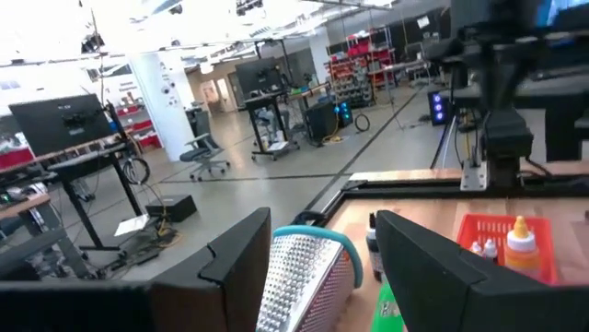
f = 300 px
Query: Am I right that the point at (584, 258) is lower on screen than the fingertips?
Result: yes
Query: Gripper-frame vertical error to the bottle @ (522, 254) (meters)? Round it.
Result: down 0.16
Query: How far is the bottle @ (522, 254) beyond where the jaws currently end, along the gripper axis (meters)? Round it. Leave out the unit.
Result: 0.20
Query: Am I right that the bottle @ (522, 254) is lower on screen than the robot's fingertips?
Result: yes
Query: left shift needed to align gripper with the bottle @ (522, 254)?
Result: no
